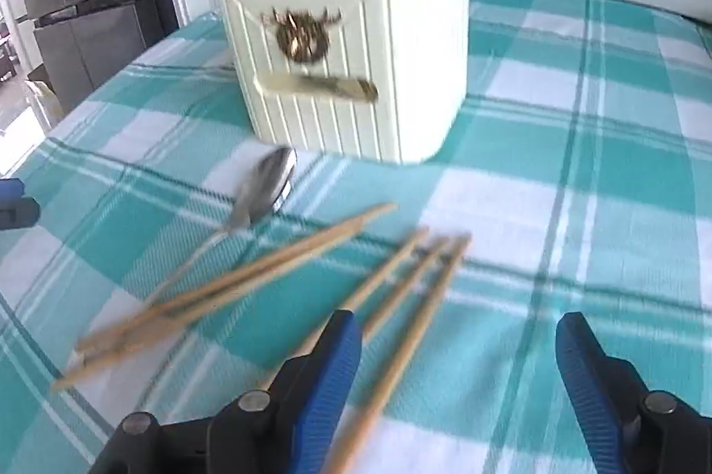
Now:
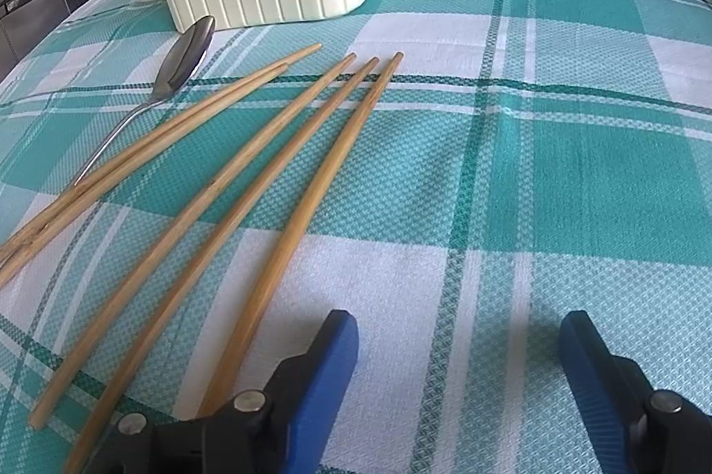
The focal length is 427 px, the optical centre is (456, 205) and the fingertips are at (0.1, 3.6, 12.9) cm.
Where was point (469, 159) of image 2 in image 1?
[517, 365]
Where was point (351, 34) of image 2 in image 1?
[426, 194]
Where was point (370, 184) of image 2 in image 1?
[434, 377]
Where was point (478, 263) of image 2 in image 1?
[509, 461]
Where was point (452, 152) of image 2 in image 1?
[504, 355]
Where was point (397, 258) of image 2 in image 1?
[450, 448]
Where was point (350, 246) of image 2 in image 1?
[414, 433]
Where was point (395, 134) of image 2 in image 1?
[459, 329]
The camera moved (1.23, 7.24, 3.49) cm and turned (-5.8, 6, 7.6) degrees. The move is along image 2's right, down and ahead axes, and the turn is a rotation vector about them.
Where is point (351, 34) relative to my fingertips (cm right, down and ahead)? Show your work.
Match in image 1: (426, 194)
Lens distortion: too large to triangulate
Estimated depth ~ 23.9 cm
Right of the camera ~ -6.3 cm
Down from the camera ~ -10.4 cm
From the fingertips = (right, down, depth) - fingertips = (-6.3, -10.4, 23.9) - (0.1, 3.6, 12.9) = (-6.4, -14.0, 11.0) cm
Between the fingers? no
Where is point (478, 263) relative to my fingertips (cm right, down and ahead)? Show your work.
Match in image 1: (509, 461)
Lens distortion: too large to triangulate
Estimated depth ~ 13.9 cm
Right of the camera = (x - centre x) * depth / focal length = (478 - 456) * 13.9 / 427 = 0.7 cm
Down from the camera = (y - centre y) * depth / focal length = (263 - 205) * 13.9 / 427 = 1.9 cm
From the fingertips = (right, down, depth) - fingertips = (0.7, 1.9, 13.9) - (0.1, 3.6, 12.9) = (0.6, -1.7, 1.0) cm
Between the fingers? maybe
